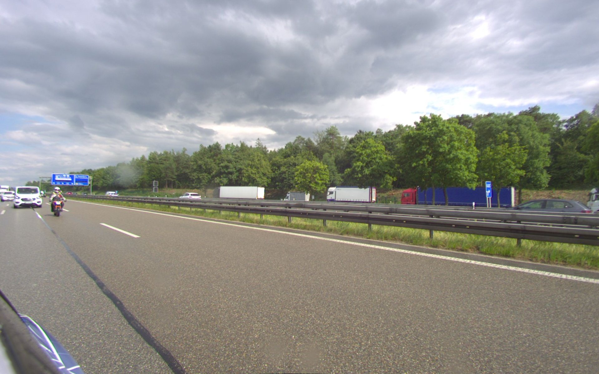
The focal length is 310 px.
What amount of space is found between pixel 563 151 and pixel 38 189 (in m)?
82.9

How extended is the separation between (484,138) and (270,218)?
2150 inches

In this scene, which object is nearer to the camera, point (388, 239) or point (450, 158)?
point (388, 239)

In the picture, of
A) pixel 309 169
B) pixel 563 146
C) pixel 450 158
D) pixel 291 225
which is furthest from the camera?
pixel 563 146

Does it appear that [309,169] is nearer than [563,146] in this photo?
Yes

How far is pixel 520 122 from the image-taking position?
52.4 m

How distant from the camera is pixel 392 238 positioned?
8.70 meters

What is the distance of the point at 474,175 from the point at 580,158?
127 ft

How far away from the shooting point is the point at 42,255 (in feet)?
24.0

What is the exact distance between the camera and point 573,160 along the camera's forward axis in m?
58.0

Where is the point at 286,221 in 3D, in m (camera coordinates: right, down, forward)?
(-0.35, 1.51, 13.76)

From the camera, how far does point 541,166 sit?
4719 cm

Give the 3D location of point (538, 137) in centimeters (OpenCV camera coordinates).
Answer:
(3947, -755, 5037)

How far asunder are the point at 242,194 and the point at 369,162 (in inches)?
1764

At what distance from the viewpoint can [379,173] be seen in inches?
1591

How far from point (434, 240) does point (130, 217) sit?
1719cm

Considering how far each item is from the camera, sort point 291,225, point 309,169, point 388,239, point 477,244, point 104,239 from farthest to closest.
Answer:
point 309,169 > point 291,225 > point 104,239 > point 388,239 > point 477,244

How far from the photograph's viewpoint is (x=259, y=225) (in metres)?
13.0

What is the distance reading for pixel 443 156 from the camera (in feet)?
132

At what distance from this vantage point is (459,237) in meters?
8.45

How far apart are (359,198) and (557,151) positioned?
3981 centimetres

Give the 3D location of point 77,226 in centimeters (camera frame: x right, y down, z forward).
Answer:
(-959, 174, 1375)

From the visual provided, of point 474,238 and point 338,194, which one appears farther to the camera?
point 338,194
